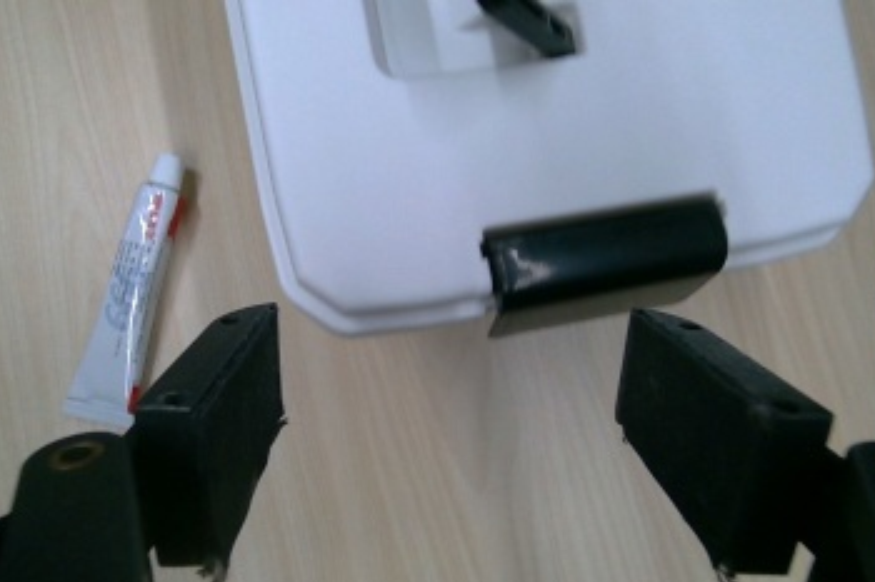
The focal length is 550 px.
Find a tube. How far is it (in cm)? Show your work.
Pixel: (128, 305)
Edges: (95, 421), (175, 155)
Apparent span = sqrt((175 - 95)**2 + (421 - 155)**2) = 278 px
Real span ~ 13.6 cm
Depth = focal length * real span / apparent span = 550 * 13.6 / 278 = 26.9 cm
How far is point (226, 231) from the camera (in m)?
0.282
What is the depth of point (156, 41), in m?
0.285
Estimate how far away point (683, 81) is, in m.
0.153
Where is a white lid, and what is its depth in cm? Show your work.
Pixel: (568, 138)
Edges: (253, 167), (871, 167)
Apparent span = 871 - 253 = 618 px
Real span ~ 17.5 cm
Depth = focal length * real span / apparent span = 550 * 17.5 / 618 = 15.6 cm
